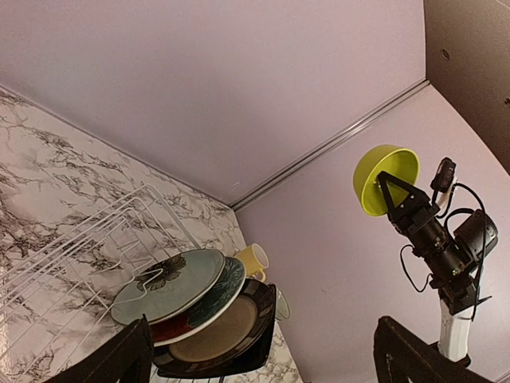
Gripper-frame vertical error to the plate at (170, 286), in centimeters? down by 18.2cm
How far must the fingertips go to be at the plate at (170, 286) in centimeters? 30.8cm
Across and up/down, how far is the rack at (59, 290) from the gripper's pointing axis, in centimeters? left by 29.6cm, then down by 16.4cm
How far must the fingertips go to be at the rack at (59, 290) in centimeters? 37.2cm
